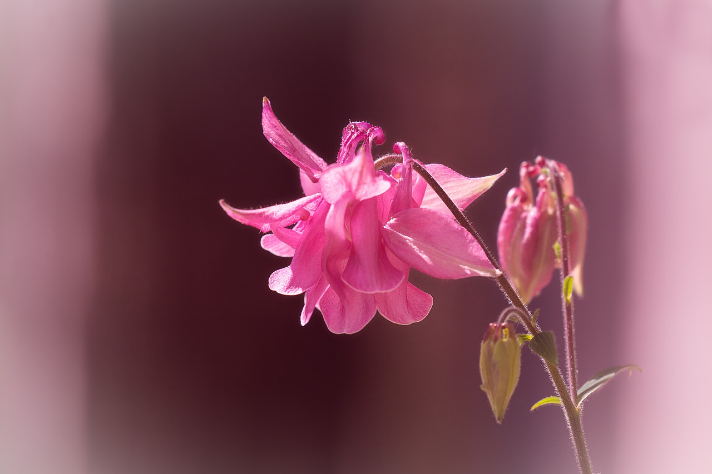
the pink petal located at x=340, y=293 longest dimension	1 inch.
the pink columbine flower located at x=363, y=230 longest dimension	2 inches.
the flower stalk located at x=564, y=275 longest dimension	2 inches.
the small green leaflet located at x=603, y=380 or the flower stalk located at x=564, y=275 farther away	The flower stalk.
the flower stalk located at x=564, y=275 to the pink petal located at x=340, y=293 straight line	3 inches.
